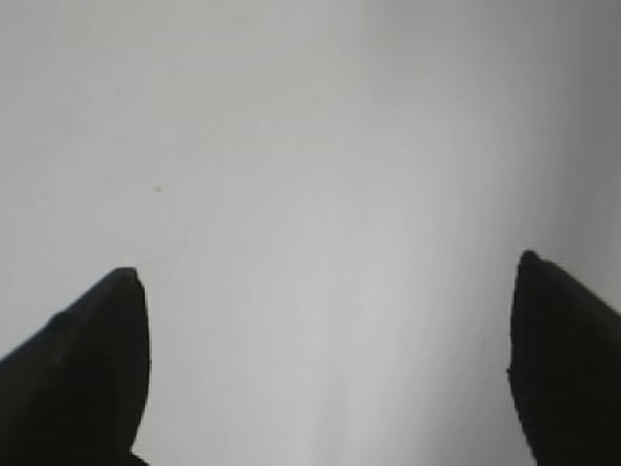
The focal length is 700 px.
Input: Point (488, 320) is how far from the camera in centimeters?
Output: 33 centimeters
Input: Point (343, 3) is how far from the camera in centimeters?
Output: 31 centimeters
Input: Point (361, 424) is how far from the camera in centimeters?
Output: 35 centimeters
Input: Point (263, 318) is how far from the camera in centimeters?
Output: 35 centimeters
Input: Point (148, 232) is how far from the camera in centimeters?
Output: 35 centimeters
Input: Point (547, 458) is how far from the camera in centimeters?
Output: 11 centimeters
